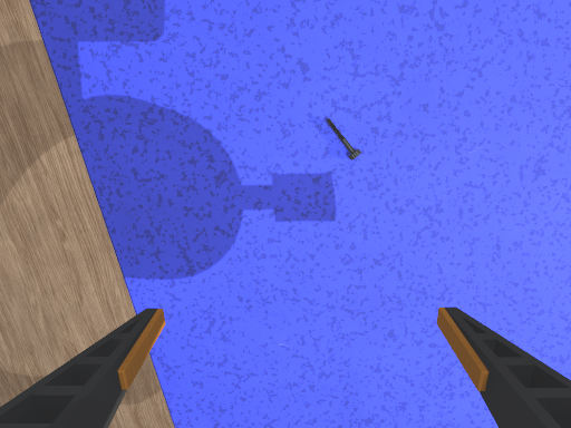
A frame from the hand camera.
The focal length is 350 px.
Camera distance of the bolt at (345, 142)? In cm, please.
20.5 centimetres.

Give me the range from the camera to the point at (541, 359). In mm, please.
232 millimetres.

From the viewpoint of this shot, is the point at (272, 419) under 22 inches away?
Yes.

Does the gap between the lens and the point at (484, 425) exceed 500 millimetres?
No.

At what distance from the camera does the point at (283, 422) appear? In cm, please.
24.8 centimetres.

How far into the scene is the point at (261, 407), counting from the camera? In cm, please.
24.6 centimetres.

